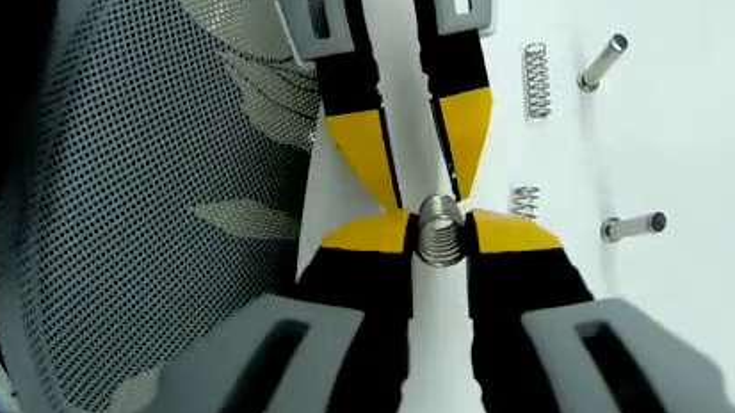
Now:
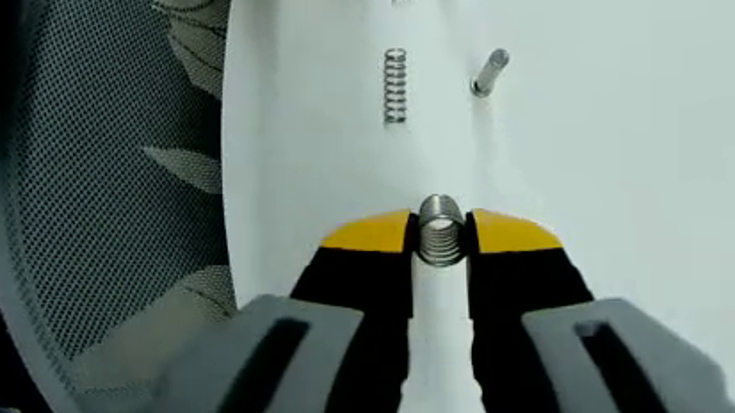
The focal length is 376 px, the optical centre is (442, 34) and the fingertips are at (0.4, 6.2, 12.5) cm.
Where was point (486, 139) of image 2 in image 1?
[610, 276]
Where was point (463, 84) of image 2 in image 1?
[595, 225]
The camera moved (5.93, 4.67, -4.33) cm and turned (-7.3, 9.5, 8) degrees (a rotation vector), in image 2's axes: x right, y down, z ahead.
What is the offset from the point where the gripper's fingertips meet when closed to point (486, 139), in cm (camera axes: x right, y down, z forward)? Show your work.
Match in image 1: (610, 276)
Lens distortion: too large to triangulate
Depth ~ 25.6 cm
Right of the camera ~ 3.1 cm
Down from the camera ~ 7.4 cm
Offset = (right, down, depth) - fingertips = (3.1, 7.4, 25.6) - (0.4, 6.2, 12.5) = (2.7, 1.2, 13.1) cm
Between the fingers? no
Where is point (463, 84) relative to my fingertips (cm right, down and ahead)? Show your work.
Match in image 1: (595, 225)
Lens distortion: too large to triangulate
Depth ~ 27.1 cm
Right of the camera = (x - centre x) * depth / focal length = (463 - 442) * 27.1 / 376 = 1.5 cm
Down from the camera = (y - centre y) * depth / focal length = (84 - 34) * 27.1 / 376 = 3.6 cm
Offset = (right, down, depth) - fingertips = (1.5, 3.6, 27.1) - (0.4, 6.2, 12.5) = (1.1, -2.6, 14.6) cm
Between the fingers? no
